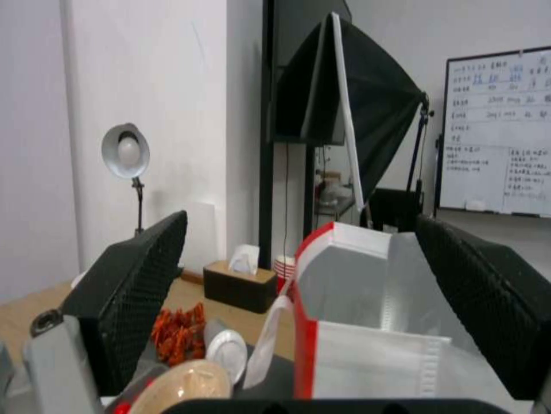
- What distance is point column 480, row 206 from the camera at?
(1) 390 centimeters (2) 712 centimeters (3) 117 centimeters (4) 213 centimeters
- (4)
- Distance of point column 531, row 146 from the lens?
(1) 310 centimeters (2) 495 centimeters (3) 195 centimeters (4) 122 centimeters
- (3)
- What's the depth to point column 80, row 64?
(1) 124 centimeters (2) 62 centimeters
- (1)
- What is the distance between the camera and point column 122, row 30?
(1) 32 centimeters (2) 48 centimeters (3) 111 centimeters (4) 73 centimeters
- (3)
